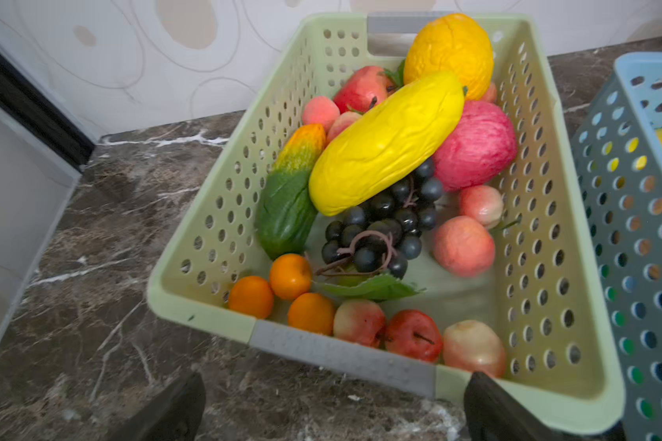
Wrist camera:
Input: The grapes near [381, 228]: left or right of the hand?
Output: Right
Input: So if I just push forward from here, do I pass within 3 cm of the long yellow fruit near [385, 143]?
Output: No
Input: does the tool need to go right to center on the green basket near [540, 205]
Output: Yes
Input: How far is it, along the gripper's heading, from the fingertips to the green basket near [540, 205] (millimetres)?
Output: 88 mm
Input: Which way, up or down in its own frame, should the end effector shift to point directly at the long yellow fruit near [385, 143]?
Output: Up
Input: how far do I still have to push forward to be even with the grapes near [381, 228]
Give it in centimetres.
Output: 9.6 cm
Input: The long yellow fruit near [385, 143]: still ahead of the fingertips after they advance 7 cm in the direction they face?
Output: Yes
